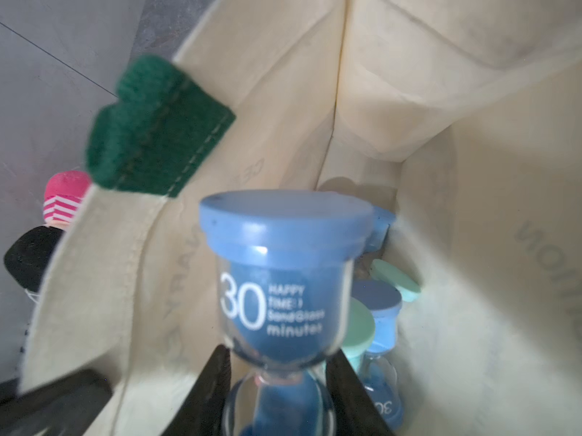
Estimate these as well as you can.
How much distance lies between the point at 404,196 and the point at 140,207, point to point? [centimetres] 22.6cm.
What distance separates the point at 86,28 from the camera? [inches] 16.4in.
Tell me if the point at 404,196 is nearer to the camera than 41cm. Yes.
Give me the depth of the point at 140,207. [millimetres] 77mm.
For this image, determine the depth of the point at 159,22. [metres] 0.435m.
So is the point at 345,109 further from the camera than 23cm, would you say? No.
